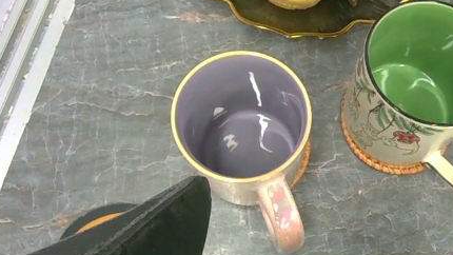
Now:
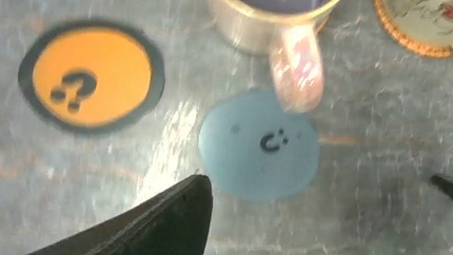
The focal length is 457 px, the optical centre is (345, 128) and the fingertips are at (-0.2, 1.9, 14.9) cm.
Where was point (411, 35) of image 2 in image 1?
[383, 160]
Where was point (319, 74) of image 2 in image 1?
[297, 217]
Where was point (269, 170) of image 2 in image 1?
out of view
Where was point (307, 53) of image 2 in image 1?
[283, 201]
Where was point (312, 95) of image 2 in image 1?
[293, 237]
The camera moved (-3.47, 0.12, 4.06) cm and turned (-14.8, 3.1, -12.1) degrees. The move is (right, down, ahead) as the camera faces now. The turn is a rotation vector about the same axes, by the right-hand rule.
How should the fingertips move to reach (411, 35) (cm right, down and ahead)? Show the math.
Match in image 1: (383, 160)
Lens distortion: small
Without the rotation = (383, 160) rotated by (14.8, -3.1, 12.1) degrees = (364, 47)
Disparity in x = 364 - 411 = -47 px
Pixels from centre = 364 - 345 = 19 px
Depth = (focal length · move right - pixels from centre · move ahead) / disparity = (457 · (-3.47) - 19 · 4.06) / (-47) = (-1585.79 - 77.14) / (-47) = -1662.93 / (-47) = 35.4 cm
Right of the camera = (x - centre x) · depth / focal length = (411 - 345) · 35.4 / 457 = 5.1 cm
Down from the camera = (y - centre y) · depth / focal length = (35 - 128) · 35.4 / 457 = -7.2 cm
Offset = (right, down, depth) - fingertips = (5.1, -7.2, 35.4) - (-0.2, 1.9, 14.9) = (5.3, -9.1, 20.5) cm
Between the fingers? no
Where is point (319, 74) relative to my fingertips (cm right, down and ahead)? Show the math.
Match in image 1: (297, 217)
Lens distortion: small
Without the rotation = (297, 217) rotated by (14.8, -3.1, 12.1) degrees = (268, 84)
Disparity in x = 268 - 319 = -51 px
Pixels from centre = 268 - 345 = -77 px
Depth = (focal length · move right - pixels from centre · move ahead) / disparity = (457 · (-3.47) - (-77) · 4.06) / (-51) = (-1585.79 - (-312.62)) / (-51) = -1273.17 / (-51) = 25.0 cm
Right of the camera = (x - centre x) · depth / focal length = (319 - 345) · 25.0 / 457 = -1.4 cm
Down from the camera = (y - centre y) · depth / focal length = (74 - 128) · 25.0 / 457 = -3.0 cm
Offset = (right, down, depth) - fingertips = (-1.4, -3.0, 25.0) - (-0.2, 1.9, 14.9) = (-1.2, -4.9, 10.1) cm
Between the fingers? no
